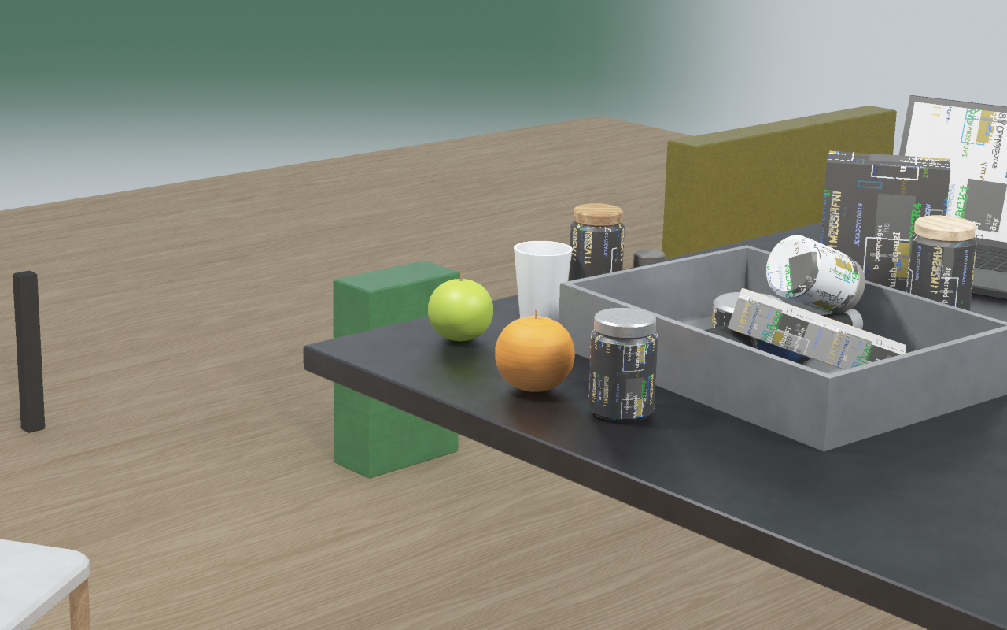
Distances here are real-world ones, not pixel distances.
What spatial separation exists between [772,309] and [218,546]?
2.12 meters

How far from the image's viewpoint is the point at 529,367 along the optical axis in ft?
6.21

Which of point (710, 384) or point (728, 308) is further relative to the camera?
point (728, 308)

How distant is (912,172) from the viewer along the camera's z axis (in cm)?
213.0

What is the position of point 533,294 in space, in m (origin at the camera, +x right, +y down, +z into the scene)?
(0.034, -0.024, 2.130)

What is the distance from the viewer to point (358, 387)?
200.3 centimetres

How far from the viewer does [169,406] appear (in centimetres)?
459.4

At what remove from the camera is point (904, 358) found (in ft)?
6.01

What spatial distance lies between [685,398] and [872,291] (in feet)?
0.99

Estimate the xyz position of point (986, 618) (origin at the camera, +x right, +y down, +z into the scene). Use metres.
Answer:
(0.380, 0.239, 1.446)

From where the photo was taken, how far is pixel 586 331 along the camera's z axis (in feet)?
6.69

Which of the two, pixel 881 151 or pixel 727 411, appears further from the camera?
pixel 881 151

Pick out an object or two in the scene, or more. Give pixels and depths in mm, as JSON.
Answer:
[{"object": "cup", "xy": [541, 276], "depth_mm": 2119}, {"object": "box", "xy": [809, 332], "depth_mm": 1922}]

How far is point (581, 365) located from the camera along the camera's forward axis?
79.64 inches

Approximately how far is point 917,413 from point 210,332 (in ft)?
11.62

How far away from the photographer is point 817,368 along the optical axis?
2020mm

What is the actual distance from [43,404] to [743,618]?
1824 mm

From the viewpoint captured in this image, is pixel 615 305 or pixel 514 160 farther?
pixel 514 160
